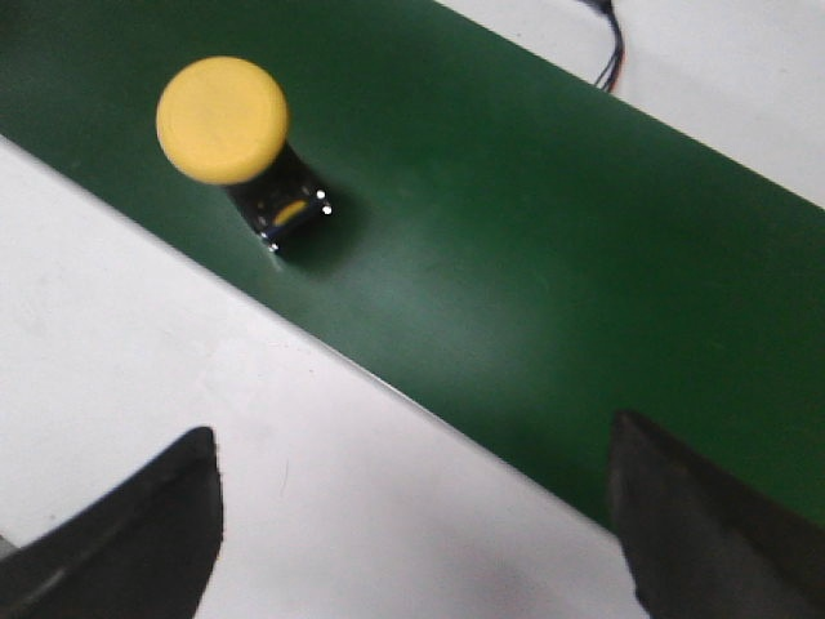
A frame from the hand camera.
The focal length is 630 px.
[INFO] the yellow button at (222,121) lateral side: left
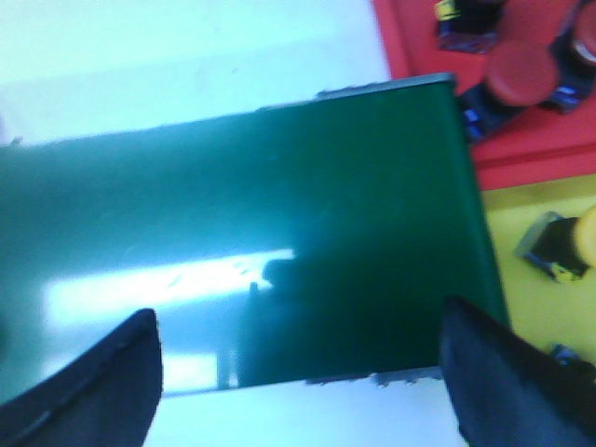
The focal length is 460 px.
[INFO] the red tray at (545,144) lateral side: right
